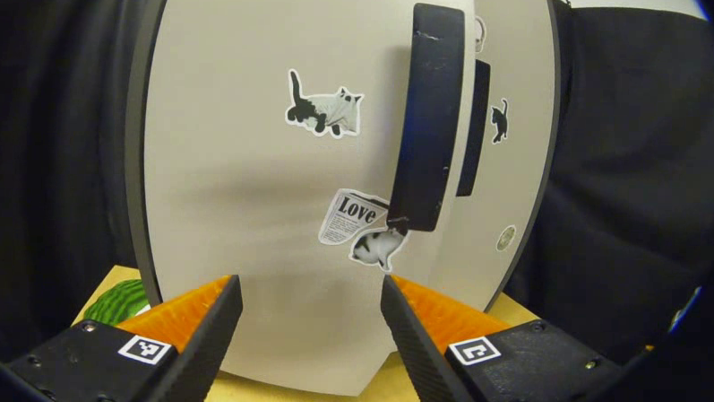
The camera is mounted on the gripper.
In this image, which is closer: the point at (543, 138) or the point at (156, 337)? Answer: point at (156, 337)
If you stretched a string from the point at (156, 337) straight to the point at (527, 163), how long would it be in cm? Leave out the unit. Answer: 50.5
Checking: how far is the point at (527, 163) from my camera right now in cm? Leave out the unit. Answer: 41.4
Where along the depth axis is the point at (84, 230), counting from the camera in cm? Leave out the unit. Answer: 43.6
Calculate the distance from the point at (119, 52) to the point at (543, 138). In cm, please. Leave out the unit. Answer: 94.8
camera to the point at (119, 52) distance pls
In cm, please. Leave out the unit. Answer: 42.0
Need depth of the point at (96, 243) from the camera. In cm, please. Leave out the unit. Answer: 48.6
